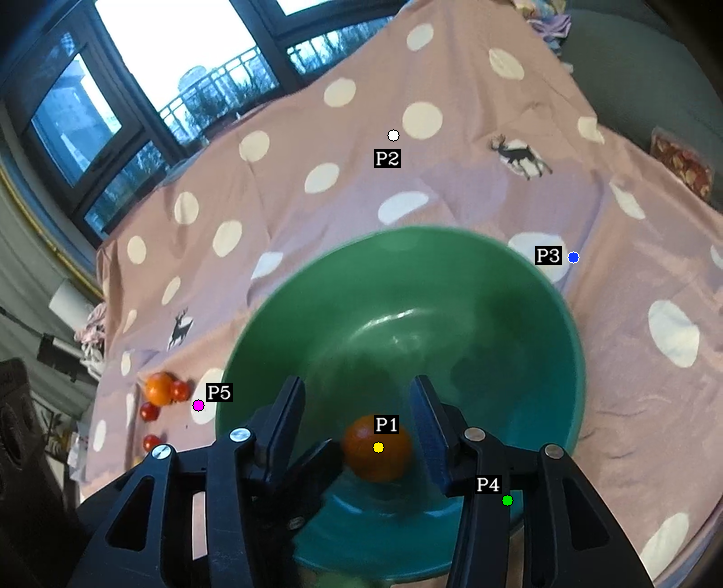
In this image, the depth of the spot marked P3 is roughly 19.9 cm.
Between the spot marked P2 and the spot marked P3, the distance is 33.6 cm.
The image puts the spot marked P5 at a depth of 27.5 cm.
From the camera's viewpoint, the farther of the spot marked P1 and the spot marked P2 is the spot marked P2.
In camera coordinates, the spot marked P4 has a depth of 4.9 cm.
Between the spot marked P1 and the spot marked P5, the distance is 24.2 cm.
